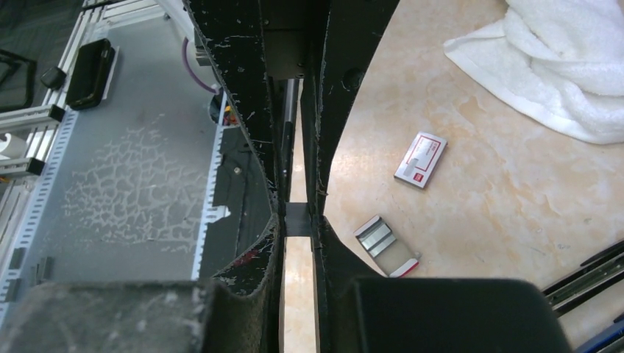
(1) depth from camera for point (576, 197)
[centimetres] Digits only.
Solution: 34.0
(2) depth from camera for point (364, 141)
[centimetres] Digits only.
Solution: 43.9
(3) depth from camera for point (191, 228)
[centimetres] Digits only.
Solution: 46.4
